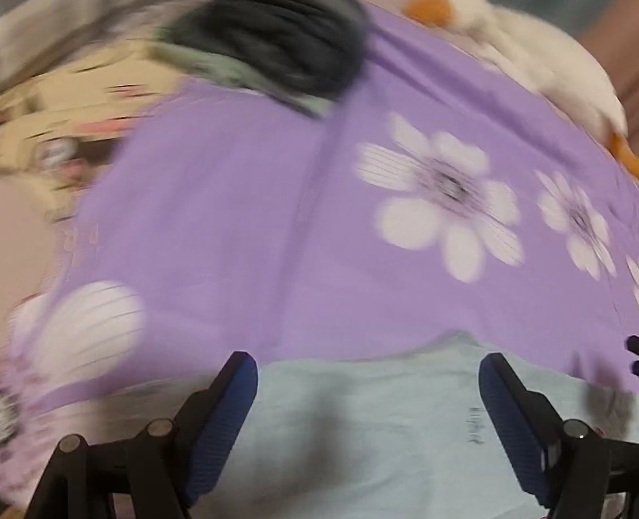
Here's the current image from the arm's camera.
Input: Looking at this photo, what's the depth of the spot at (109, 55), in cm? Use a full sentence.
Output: The spot at (109, 55) lies at roughly 31.3 cm from the camera.
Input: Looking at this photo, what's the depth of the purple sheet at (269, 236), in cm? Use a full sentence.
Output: The purple sheet at (269, 236) lies at roughly 27.2 cm from the camera.
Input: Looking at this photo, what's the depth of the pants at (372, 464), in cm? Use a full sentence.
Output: The pants at (372, 464) lies at roughly 18.6 cm from the camera.
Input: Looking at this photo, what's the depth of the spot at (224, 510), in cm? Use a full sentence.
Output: The spot at (224, 510) lies at roughly 15.7 cm from the camera.
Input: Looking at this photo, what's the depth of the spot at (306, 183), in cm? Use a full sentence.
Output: The spot at (306, 183) lies at roughly 31.6 cm from the camera.
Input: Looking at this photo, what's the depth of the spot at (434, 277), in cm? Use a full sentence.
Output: The spot at (434, 277) lies at roughly 31.2 cm from the camera.
